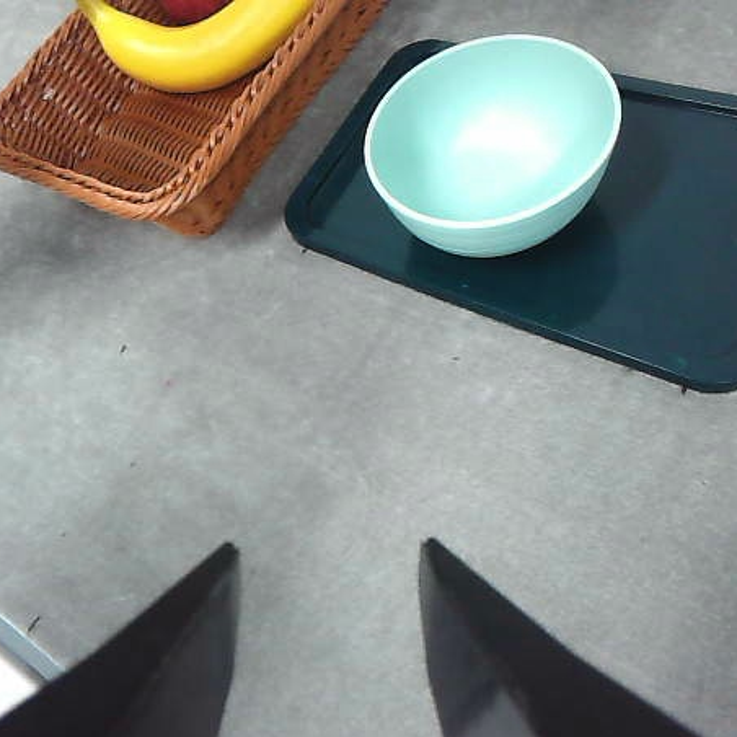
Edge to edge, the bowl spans 12 cm.
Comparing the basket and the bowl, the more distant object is the basket.
